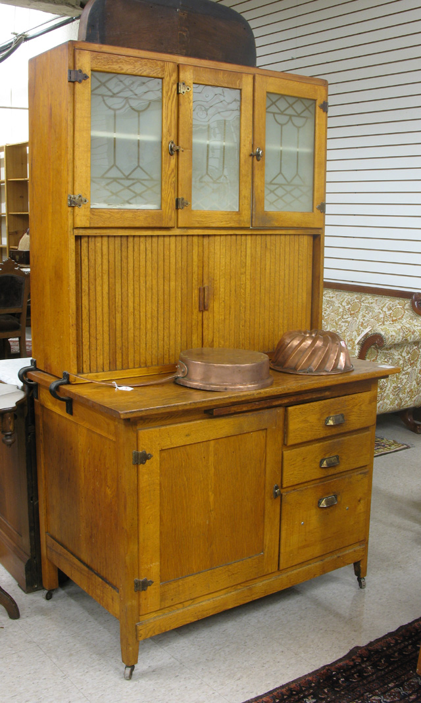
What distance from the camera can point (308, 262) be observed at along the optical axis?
3133 millimetres

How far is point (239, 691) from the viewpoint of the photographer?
2.29 metres

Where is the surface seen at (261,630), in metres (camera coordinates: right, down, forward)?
(0.20, 1.08, 2.65)

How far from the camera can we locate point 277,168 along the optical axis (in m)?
2.92

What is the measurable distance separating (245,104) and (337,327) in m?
3.39

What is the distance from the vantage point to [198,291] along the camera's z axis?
2785 millimetres

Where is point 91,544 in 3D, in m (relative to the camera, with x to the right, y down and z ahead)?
(-0.44, 0.71, 2.52)

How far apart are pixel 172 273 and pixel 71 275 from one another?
0.43m

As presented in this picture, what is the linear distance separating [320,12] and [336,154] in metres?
1.28

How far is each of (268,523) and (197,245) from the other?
3.70 ft

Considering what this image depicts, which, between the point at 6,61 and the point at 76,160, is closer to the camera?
the point at 76,160

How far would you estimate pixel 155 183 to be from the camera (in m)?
2.58

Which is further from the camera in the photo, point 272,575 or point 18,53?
point 18,53

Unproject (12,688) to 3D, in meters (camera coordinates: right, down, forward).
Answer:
(-0.66, 1.12, 2.27)

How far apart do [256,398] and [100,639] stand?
1078mm

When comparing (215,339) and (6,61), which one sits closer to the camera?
(215,339)

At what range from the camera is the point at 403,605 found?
2850 millimetres

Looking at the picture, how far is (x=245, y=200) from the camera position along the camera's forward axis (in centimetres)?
281

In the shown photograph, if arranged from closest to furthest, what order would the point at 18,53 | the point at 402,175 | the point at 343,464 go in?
the point at 343,464 → the point at 402,175 → the point at 18,53

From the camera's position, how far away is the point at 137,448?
225 cm

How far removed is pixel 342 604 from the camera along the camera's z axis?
2.86 m

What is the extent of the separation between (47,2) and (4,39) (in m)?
4.26

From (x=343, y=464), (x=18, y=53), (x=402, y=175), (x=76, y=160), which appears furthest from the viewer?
(x=18, y=53)
